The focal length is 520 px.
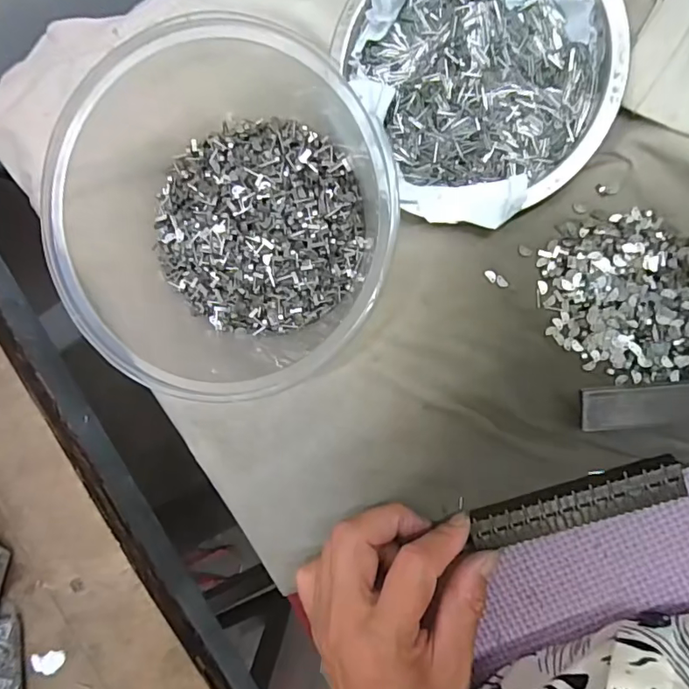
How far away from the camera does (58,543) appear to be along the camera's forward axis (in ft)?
0.891

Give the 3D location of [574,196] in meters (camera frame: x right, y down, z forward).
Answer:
(0.105, -0.068, 0.237)

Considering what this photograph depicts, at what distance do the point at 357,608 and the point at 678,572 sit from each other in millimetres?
158

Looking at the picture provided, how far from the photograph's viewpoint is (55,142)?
0.675 feet

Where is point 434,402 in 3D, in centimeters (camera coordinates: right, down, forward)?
(4.5, 2.9, 25.7)

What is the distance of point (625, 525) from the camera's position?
0.833 feet

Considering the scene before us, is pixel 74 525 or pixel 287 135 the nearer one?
pixel 287 135

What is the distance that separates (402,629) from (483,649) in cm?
8.4

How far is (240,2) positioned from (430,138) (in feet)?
0.392

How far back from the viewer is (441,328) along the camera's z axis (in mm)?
253

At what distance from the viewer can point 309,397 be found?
26.8 cm

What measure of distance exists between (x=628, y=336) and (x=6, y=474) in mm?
319

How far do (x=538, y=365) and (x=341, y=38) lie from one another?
0.175 meters

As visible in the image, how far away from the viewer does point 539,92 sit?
0.763 ft

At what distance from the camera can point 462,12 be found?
0.766 ft

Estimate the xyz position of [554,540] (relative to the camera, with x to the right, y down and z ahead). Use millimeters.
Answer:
(105, 98, 260)

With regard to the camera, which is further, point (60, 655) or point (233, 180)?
point (60, 655)

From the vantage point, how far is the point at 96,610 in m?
0.274

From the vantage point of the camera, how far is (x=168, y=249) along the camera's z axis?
25.8 centimetres

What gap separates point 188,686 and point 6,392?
0.593ft

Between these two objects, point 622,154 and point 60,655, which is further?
point 60,655
